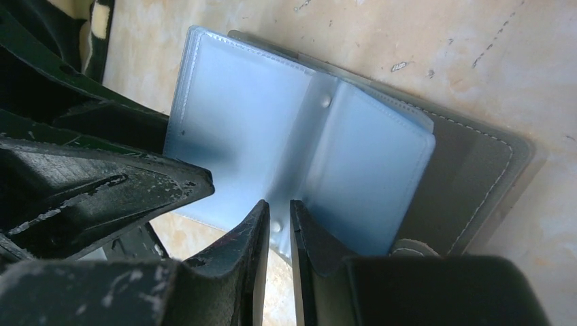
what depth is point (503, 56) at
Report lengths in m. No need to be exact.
0.09 meters
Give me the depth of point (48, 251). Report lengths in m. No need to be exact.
0.13 meters
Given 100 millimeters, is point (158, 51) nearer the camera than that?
nope
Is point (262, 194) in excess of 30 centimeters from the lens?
nope
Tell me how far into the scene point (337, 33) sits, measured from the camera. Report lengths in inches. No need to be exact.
5 inches
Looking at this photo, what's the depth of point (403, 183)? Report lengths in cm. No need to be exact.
10 centimeters
